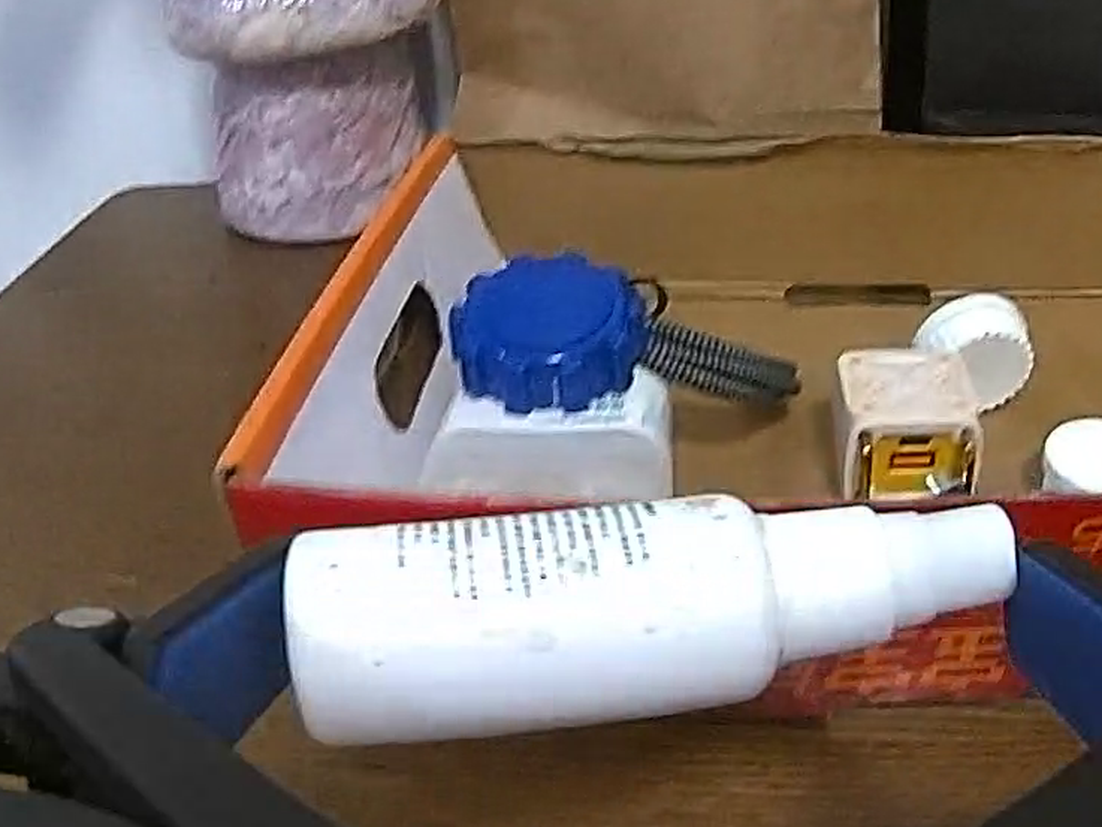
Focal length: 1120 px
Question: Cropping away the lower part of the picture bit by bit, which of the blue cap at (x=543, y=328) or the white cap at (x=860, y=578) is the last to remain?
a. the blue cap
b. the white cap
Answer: a

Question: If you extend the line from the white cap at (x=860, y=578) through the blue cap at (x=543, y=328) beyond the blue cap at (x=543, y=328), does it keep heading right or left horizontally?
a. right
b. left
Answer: b

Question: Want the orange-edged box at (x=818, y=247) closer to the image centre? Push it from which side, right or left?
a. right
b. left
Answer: a

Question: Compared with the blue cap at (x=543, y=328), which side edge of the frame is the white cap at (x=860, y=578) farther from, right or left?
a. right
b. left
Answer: b

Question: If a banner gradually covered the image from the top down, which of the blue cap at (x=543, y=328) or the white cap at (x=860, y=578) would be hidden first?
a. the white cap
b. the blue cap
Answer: b

